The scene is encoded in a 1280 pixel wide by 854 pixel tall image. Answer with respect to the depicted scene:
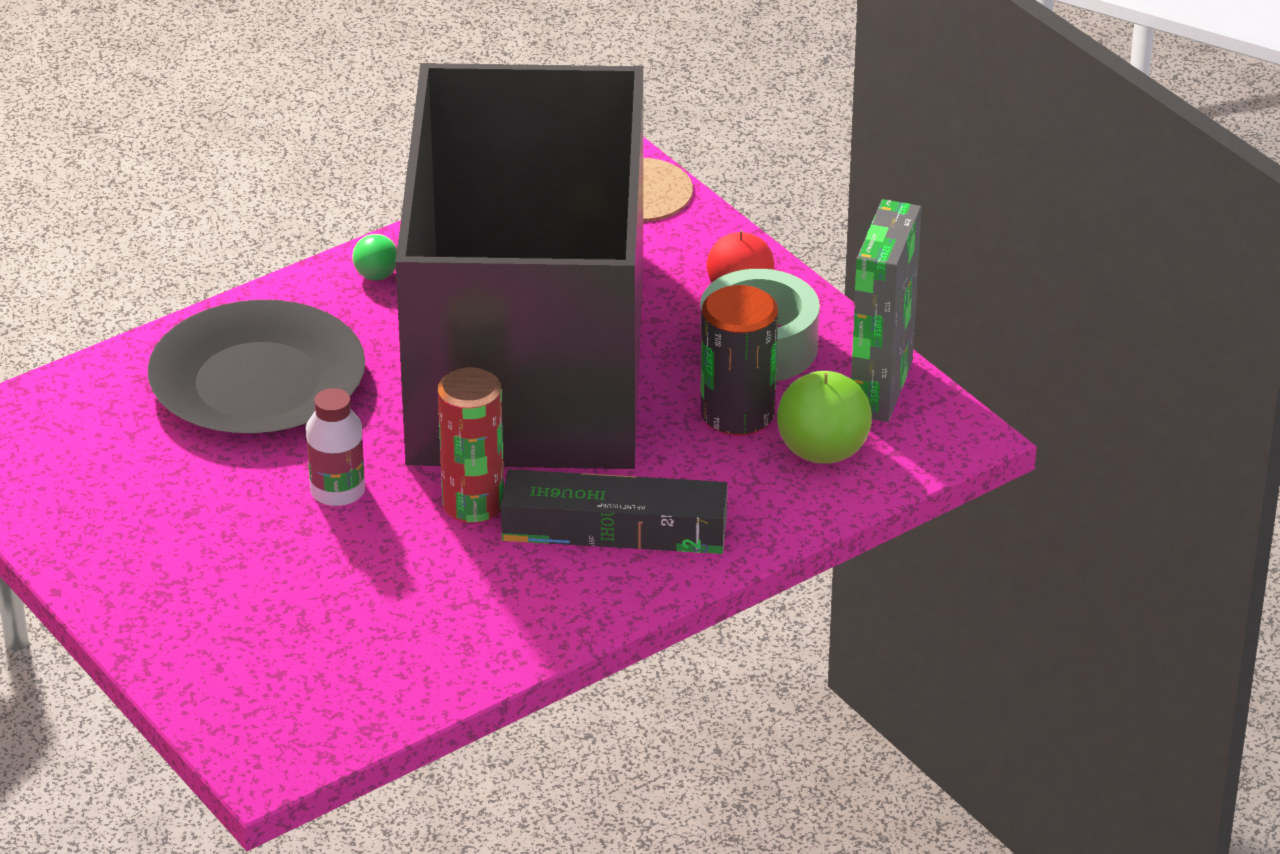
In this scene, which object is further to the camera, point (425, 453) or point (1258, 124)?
point (1258, 124)

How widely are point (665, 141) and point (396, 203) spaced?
39.6 centimetres

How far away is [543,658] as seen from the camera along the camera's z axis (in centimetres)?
312.9

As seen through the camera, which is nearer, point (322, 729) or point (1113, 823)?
point (322, 729)

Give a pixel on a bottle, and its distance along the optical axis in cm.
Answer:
(335, 450), 324.2 cm

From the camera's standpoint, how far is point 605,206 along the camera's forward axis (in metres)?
3.50

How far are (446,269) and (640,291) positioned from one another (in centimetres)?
29.9

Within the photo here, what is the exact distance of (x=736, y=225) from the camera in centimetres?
360.1

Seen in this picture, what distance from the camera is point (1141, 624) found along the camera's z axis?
384.5cm

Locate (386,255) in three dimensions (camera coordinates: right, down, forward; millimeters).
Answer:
(-233, -158, 3506)

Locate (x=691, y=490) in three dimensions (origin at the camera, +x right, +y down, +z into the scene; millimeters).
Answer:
(44, 54, 3234)

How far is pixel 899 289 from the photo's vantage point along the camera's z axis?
329.6 centimetres

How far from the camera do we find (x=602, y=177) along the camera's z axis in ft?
11.43

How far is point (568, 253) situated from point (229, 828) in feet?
2.49

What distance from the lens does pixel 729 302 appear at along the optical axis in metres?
3.30

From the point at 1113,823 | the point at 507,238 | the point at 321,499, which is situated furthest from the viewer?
the point at 1113,823

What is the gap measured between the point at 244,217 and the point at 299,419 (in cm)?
185.5

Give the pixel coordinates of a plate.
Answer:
(254, 365)

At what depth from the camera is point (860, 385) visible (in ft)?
11.00
